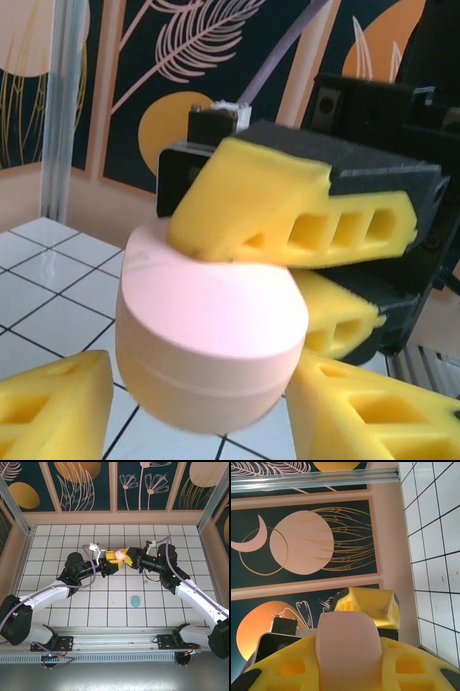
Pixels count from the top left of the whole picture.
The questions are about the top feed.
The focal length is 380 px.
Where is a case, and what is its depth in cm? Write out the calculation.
Location: (214, 316)
Edges: (117, 300), (291, 374)
Apparent span = √((291 − 117)² + (374 − 300)²) = 189 px
True span ≈ 3.7 cm
Depth = focal length × true span ÷ apparent span = 380 × 3.7 ÷ 189 = 7.4 cm
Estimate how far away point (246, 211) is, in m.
0.08
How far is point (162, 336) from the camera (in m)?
0.07
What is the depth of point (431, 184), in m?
0.10
